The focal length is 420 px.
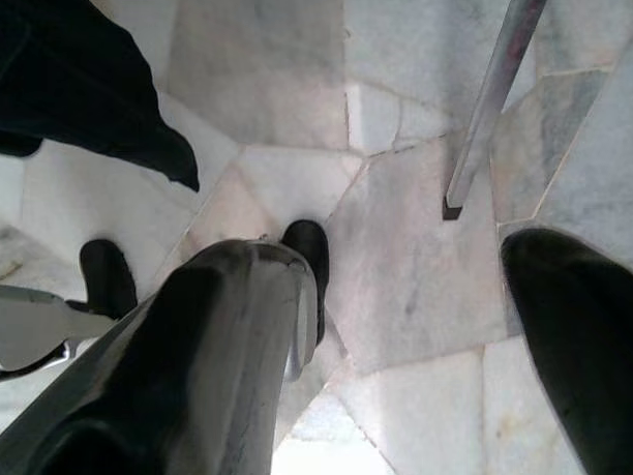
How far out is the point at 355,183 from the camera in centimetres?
61.6

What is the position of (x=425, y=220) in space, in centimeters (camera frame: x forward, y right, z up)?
(61.3, 16.0, 2.4)

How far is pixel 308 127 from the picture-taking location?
2.013ft

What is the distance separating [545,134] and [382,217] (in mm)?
262

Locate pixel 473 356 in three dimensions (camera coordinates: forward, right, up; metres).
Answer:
(0.623, 0.234, -0.178)

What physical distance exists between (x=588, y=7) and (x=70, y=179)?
790mm

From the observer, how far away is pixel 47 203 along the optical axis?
25.35 inches

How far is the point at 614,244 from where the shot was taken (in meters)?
0.61

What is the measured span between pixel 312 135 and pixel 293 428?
1.475 feet

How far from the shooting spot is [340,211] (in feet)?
2.04

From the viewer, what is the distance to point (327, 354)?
2.094 feet

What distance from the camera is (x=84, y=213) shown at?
2.105 ft

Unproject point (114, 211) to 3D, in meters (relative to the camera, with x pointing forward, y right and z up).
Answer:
(0.639, -0.307, 0.039)

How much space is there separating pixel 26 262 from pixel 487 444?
2.509 ft

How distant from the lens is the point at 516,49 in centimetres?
34.7

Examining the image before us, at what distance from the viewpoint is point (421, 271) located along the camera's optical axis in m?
0.62

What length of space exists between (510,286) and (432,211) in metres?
0.54
